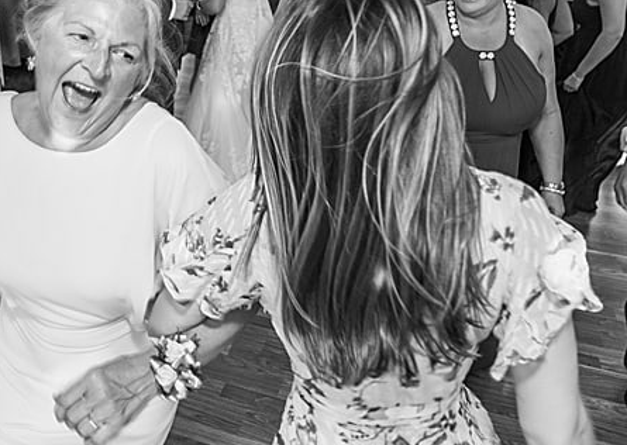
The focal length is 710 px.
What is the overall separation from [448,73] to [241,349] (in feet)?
5.47

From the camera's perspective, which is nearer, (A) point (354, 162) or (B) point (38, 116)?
(A) point (354, 162)

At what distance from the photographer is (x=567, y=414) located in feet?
3.01

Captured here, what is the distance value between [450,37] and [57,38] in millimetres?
1000

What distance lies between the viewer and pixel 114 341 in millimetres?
1230

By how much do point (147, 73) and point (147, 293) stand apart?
36 cm

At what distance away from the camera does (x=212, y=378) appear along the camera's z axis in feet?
7.04

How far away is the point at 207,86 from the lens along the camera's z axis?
130 inches

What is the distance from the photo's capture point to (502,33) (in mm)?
1758

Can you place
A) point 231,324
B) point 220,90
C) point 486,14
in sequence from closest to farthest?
1. point 231,324
2. point 486,14
3. point 220,90

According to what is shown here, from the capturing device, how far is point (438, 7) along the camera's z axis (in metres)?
1.75

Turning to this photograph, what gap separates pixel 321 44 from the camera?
72 cm

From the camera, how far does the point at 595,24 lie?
288 centimetres

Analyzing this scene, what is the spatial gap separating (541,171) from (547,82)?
0.25 metres

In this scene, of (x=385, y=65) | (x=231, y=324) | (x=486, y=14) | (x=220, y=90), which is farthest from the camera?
(x=220, y=90)

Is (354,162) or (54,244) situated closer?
(354,162)

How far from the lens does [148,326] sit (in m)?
1.02

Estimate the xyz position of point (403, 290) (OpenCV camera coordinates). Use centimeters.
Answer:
(9, 7, 81)

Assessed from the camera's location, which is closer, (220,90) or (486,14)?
(486,14)

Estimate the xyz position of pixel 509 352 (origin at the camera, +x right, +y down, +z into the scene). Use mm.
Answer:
(213, 144, 854)

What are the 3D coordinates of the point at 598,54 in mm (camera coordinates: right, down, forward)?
(1040, -636, 2818)

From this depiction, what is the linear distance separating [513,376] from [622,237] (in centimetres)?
268

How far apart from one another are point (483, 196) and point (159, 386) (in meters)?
0.55
